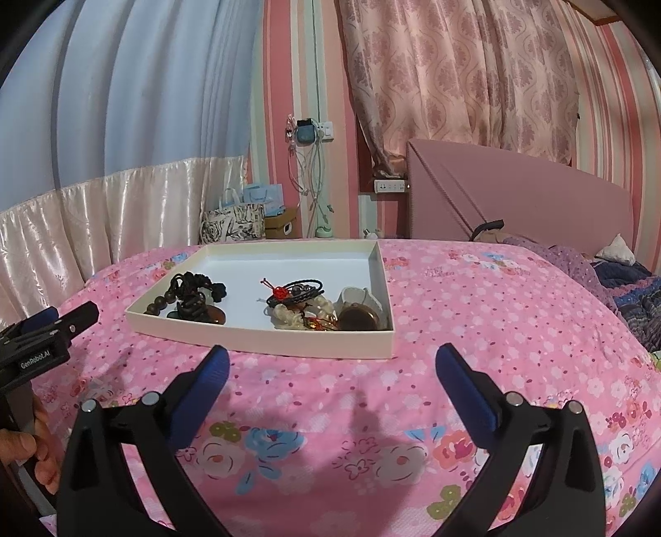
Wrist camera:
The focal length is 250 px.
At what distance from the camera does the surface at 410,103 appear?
35.9 in
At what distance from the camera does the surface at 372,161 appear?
42.8 in
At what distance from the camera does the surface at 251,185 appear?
45.7 in
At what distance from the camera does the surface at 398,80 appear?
34.1 in
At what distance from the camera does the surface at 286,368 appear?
8.6 in
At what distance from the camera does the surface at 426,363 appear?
8.2 in
